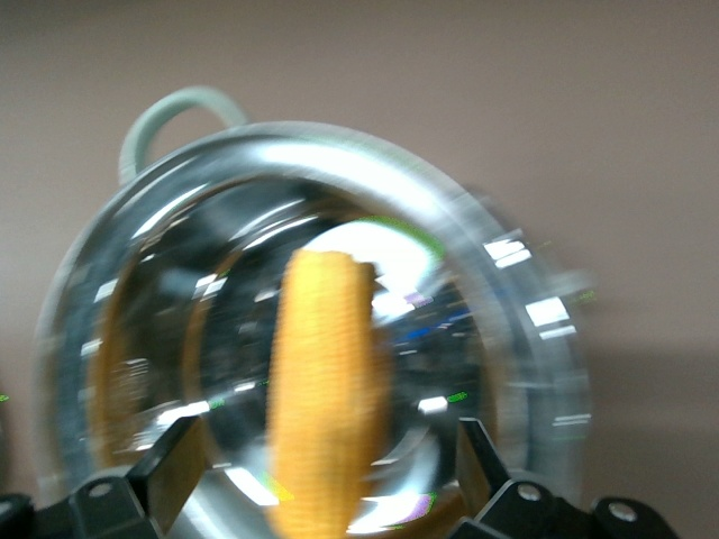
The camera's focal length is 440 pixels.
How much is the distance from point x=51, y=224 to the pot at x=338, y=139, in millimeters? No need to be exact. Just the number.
359
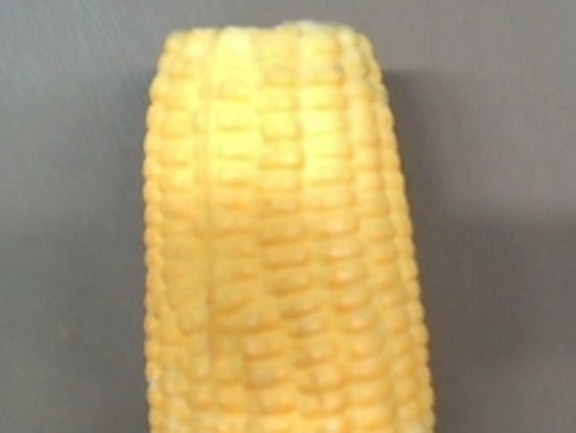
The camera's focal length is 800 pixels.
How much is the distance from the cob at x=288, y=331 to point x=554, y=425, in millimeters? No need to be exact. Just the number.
78
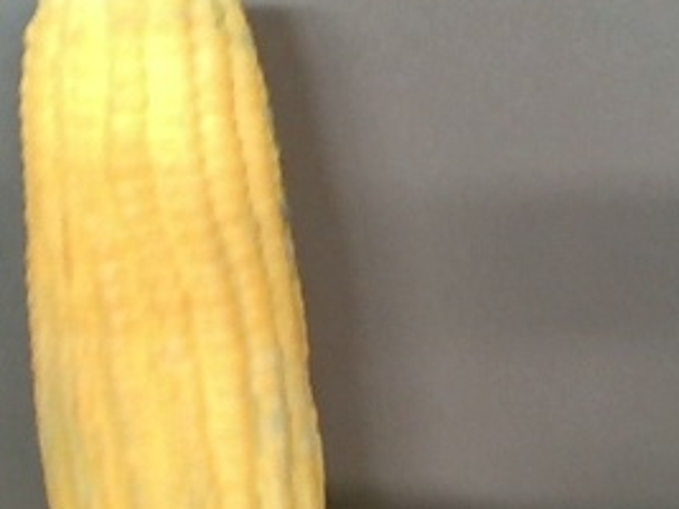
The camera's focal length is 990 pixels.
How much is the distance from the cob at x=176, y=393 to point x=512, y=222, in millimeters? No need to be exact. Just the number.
77
